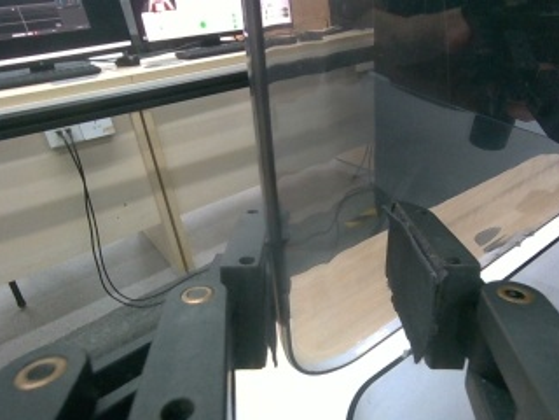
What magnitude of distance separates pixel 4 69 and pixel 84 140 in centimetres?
43.4

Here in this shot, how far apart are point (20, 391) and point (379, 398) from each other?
3.20 inches

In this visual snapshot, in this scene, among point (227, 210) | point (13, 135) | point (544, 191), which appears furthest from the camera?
point (227, 210)

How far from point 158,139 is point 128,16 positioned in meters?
0.478

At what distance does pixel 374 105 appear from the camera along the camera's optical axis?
9.6cm

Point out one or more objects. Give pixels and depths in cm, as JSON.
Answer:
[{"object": "keyboard", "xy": [16, 79], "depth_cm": 120.3}, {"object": "lid", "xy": [453, 147], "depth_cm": 13.1}]

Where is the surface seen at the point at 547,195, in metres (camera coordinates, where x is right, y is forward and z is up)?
(0.127, 0.172, 0.007)

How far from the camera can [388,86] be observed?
0.316 feet

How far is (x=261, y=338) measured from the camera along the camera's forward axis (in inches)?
3.06

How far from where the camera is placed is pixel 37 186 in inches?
42.44

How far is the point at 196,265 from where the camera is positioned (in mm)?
1494

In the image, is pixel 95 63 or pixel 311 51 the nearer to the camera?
pixel 311 51

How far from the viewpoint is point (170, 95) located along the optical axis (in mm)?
858

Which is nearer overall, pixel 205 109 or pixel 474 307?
pixel 474 307

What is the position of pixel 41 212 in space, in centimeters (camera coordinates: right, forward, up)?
(-67.7, 110.7, -0.8)

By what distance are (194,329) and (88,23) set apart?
153.2cm

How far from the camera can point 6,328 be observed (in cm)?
133.6

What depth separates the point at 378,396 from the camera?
0.323 feet
